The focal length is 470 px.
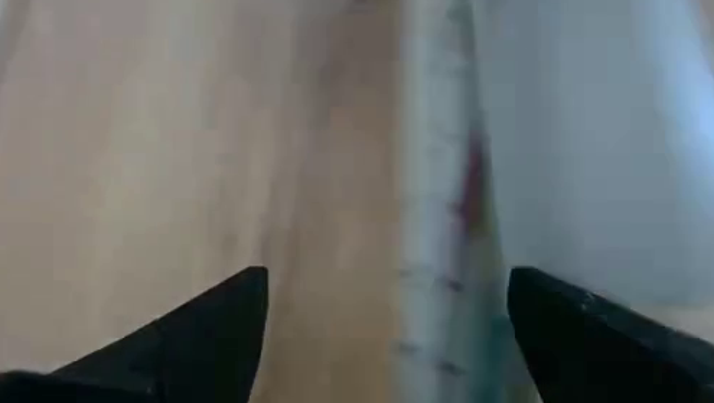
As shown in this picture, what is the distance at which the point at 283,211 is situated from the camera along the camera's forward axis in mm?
149

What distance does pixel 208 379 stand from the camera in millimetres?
71

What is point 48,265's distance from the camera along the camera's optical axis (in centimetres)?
13.9

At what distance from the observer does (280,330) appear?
5.39 inches

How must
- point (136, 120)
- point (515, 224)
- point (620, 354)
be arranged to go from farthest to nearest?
point (136, 120), point (515, 224), point (620, 354)

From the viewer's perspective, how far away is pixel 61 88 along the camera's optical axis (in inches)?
6.24

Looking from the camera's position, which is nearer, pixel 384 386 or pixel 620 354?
pixel 620 354

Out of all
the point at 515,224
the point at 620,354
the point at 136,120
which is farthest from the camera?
the point at 136,120

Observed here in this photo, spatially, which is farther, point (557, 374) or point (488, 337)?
point (488, 337)

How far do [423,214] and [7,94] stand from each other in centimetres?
14.9

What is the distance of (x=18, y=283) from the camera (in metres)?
0.14

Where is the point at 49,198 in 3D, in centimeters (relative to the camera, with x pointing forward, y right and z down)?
(14.6, -10.0, -0.1)

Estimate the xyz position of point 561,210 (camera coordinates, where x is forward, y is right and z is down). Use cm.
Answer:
(11.8, 5.0, 0.2)

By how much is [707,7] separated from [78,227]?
0.767 ft

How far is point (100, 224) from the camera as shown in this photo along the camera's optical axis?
0.473 ft

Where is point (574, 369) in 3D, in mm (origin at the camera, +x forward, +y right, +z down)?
(75, 34, 27)

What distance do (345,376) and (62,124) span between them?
0.13 metres

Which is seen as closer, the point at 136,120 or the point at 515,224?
the point at 515,224

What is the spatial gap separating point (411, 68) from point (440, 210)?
5.2cm

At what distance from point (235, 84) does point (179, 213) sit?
4.9 centimetres

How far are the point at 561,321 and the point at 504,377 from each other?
0.06 meters

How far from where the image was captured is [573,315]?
8.0cm

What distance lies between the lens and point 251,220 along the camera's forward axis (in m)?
0.15
